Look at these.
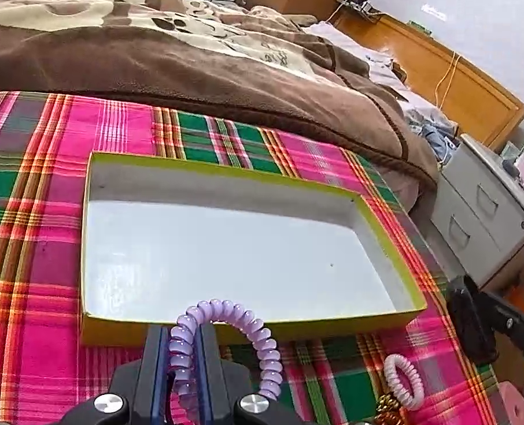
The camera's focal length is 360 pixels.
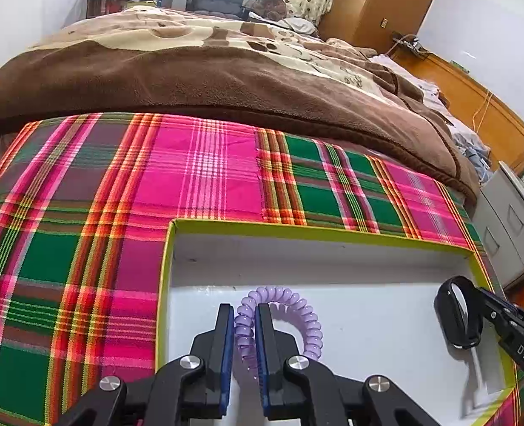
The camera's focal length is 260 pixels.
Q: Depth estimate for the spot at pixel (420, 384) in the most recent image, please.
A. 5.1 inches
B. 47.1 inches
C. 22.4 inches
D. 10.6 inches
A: A.
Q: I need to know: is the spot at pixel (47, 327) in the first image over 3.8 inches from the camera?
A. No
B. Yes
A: B.
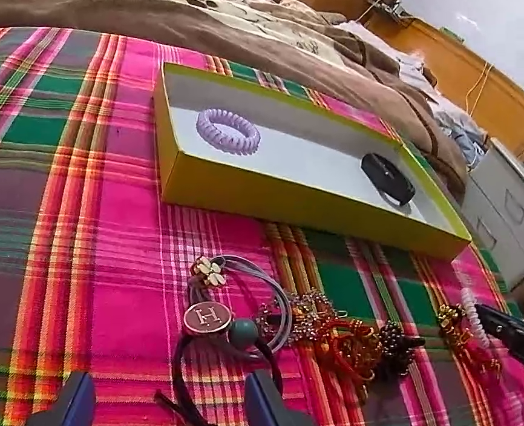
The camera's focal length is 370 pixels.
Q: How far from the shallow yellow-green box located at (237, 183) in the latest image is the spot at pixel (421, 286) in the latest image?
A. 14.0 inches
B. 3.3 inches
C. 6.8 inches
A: C.
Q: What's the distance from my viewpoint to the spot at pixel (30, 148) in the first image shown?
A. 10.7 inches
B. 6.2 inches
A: A.
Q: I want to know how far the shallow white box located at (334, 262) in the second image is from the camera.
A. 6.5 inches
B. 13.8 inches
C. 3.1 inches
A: A.
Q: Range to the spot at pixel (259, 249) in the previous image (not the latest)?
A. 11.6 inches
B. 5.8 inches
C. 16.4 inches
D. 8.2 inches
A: B.
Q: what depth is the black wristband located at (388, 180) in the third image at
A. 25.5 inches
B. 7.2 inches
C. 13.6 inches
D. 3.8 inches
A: C.
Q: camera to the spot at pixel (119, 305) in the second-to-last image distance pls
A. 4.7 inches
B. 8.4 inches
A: A.
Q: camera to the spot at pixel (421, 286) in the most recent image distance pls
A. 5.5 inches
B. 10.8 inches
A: B.
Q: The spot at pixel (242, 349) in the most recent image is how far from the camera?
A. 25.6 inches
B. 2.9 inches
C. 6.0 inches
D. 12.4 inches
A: C.
